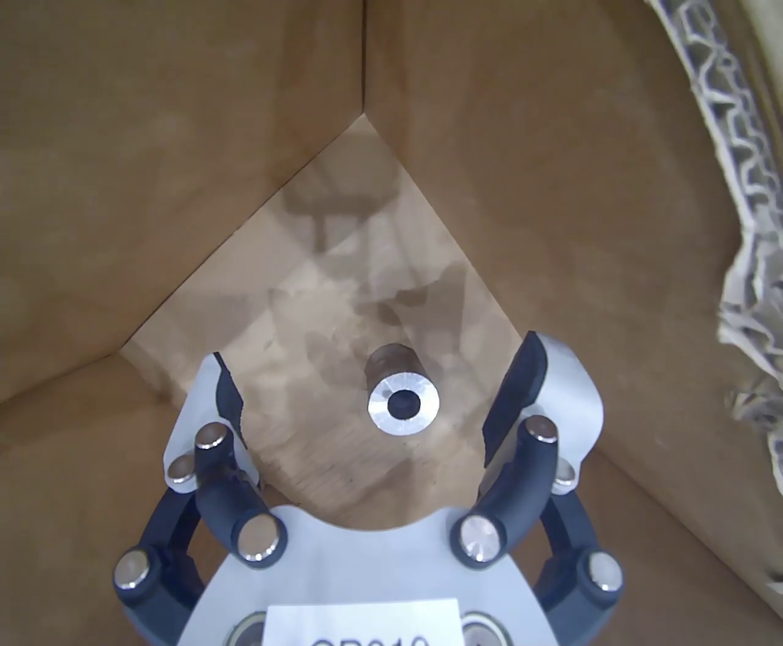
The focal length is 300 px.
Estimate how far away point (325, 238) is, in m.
0.183
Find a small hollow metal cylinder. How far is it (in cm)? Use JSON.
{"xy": [402, 402], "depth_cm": 16.8}
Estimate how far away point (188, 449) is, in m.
0.080
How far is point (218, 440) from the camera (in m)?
0.075
